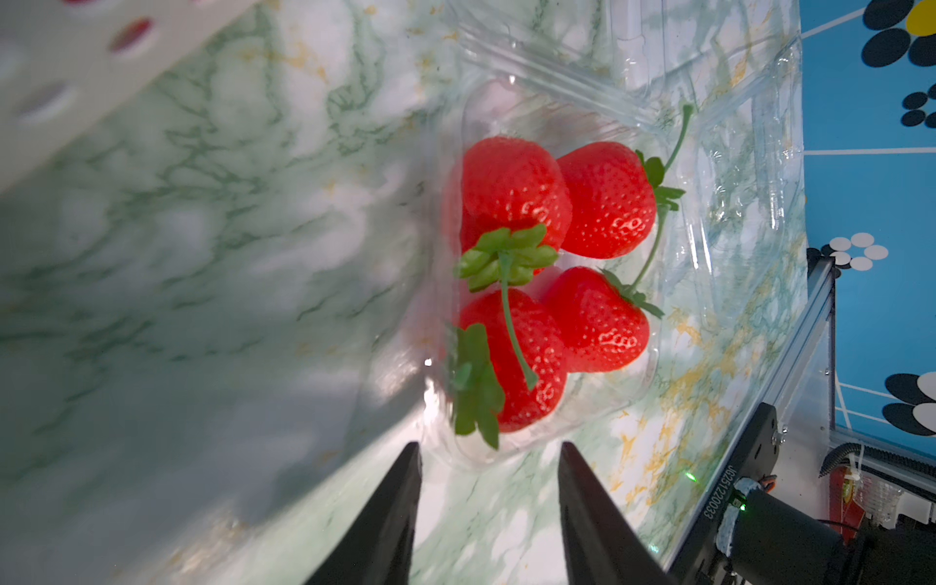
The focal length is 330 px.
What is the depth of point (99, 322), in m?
0.068
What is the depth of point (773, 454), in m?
0.321
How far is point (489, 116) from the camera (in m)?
0.115
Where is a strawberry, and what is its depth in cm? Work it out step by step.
Location: (602, 323)
Opposite edges: (549, 289), (636, 357)
Size in pixels = √((636 - 549)² + (357 - 289)²) = 110 px
Real size ≈ 4.0 cm
Depth = focal length · real size / size in pixels = 330 · 4.0 / 110 = 12.0 cm
